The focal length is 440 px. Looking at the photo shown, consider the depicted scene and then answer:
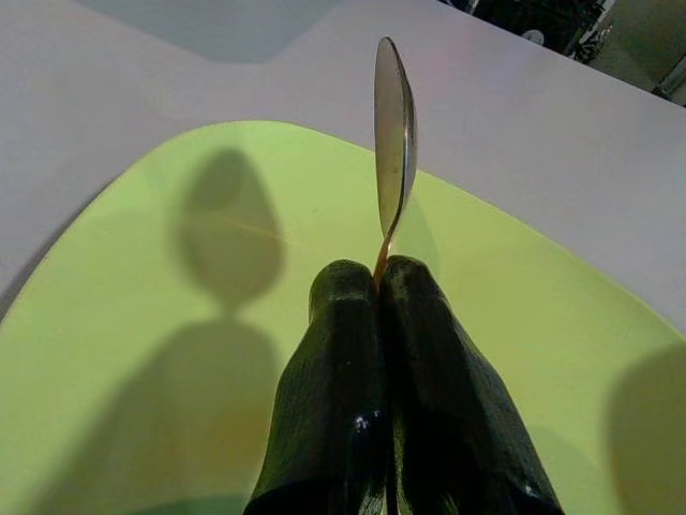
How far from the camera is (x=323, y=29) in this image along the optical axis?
13.49 inches

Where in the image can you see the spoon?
(393, 129)

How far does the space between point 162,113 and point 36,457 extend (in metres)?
0.156

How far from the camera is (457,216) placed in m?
0.198

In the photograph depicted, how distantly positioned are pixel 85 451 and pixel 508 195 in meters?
0.228

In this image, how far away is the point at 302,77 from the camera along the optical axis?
273 millimetres

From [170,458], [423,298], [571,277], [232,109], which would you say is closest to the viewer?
[423,298]

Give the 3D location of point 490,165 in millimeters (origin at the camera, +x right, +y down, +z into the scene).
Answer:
(91, -54, 267)

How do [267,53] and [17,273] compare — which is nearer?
[17,273]

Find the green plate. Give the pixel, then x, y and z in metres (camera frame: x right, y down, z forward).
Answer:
[130, 355], at (-0.055, 0.026, 0.113)

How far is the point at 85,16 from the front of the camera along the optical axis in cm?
24.3

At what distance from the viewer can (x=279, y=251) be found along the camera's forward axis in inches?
6.21

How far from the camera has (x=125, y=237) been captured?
13.2 cm

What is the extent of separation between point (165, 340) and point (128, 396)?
0.69 inches

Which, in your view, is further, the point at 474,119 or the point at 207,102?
the point at 474,119

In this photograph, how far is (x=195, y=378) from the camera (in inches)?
4.60

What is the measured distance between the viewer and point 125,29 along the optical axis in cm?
24.7

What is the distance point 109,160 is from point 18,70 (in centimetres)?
7.1

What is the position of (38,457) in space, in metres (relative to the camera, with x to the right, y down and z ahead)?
(-0.064, 0.043, 0.091)
